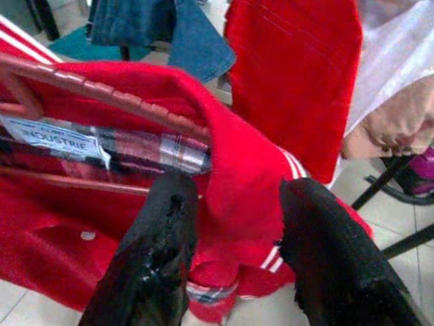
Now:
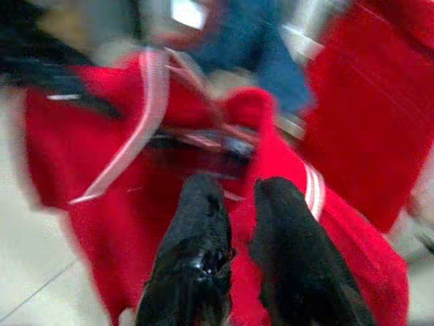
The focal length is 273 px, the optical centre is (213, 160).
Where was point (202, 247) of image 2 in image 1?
on the gripper
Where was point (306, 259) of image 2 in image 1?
on the gripper
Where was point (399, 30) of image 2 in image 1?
out of view
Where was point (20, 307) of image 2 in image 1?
out of view
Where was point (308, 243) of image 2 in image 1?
on the gripper
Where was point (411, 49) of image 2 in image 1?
out of view
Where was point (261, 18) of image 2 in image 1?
out of view
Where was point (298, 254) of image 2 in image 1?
on the gripper
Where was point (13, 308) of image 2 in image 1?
out of view
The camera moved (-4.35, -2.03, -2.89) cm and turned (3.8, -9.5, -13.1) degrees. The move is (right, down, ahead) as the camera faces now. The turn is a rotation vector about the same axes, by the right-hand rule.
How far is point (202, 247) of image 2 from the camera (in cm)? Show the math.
In image 1: it moves with the camera, so can't triangulate
Depth by eye ≈ 6.0 cm
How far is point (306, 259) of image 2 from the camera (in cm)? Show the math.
In image 1: it moves with the camera, so can't triangulate
Depth by eye ≈ 6.0 cm
